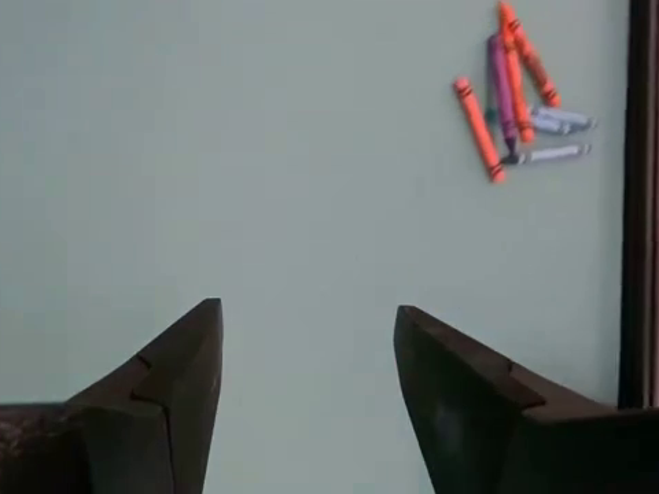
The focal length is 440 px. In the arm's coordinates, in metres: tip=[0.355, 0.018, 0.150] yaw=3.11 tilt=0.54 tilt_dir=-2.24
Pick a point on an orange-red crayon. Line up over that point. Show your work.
Orange-red crayon: pixel (467, 98)
Where the gripper would land: (198, 298)
Error right in the picture ≈ 0.195 m
Error up in the picture ≈ 0.144 m
Picture right, in the arm's axes = (cos(yaw), sin(yaw)) = (cos(3.11), sin(3.11)) = (-1.000, 0.032)
Picture up, in the arm's axes = (-sin(yaw), cos(yaw)) = (-0.032, -1.000)
Move = error right * picture right + error up * picture up = 0.195 * (-1.000, 0.032) + 0.144 * (-0.032, -1.000) = (-0.200, -0.138) m
Target = tip + move = (0.355, 0.018) + (-0.200, -0.138) = (0.155, -0.120) m
Length of the move = sqrt((-0.200)^2 + (-0.138)^2) = 0.243 m
Lined up already (within 0.02 m)? 0.243 >= 0.02, so no
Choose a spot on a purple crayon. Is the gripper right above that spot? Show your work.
Purple crayon: pixel (494, 43)
Where the gripper would land: (198, 298)
Error right in the picture ≈ 0.221 m
Error up in the picture ≈ 0.190 m
Picture right, in the arm's axes = (cos(yaw), sin(yaw)) = (cos(3.11), sin(3.11)) = (-1.000, 0.032)
Picture up, in the arm's axes = (-sin(yaw), cos(yaw)) = (-0.032, -1.000)
Move = error right * picture right + error up * picture up = 0.221 * (-1.000, 0.032) + 0.190 * (-0.032, -1.000) = (-0.227, -0.183) m
Target = tip + move = (0.355, 0.018) + (-0.227, -0.183) = (0.128, -0.165) m
Length of the move = sqrt((-0.227)^2 + (-0.183)^2) = 0.292 m
Lined up (within 0.02 m)? 0.292 >= 0.02, so no
